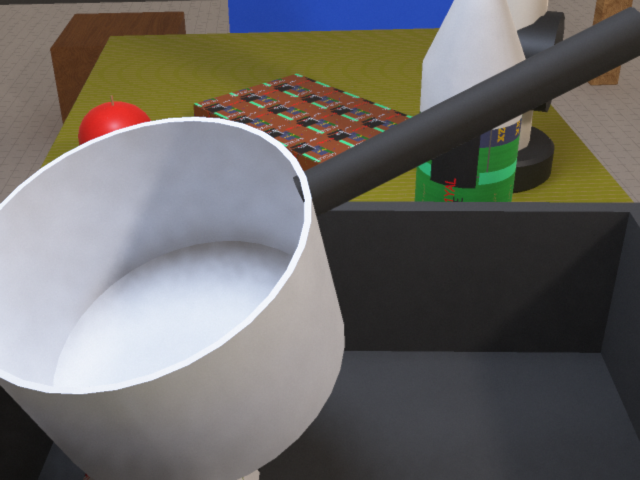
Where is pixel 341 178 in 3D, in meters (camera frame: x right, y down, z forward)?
(0.010, -0.028, 0.381)

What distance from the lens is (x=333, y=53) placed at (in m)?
1.233

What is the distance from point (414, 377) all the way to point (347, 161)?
9.71 inches

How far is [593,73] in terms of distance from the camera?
37.4cm

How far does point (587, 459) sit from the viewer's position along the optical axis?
1.686ft

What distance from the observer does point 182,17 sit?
3.232 metres

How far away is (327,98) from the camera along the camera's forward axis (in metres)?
1.015

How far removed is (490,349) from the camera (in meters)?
0.606

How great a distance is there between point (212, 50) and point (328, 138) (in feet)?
1.377

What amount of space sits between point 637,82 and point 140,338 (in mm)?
3591

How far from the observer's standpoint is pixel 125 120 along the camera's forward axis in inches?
32.95

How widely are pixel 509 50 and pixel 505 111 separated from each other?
0.716ft

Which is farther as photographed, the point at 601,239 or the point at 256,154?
the point at 601,239

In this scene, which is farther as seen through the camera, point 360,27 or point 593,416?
point 360,27

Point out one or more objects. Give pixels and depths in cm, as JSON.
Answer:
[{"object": "book", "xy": [304, 116], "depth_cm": 96.4}]

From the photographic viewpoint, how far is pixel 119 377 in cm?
44.5

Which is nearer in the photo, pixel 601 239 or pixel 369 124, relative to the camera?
pixel 601 239

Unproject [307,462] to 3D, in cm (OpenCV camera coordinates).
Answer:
(-0.8, 13.8, 51.3)
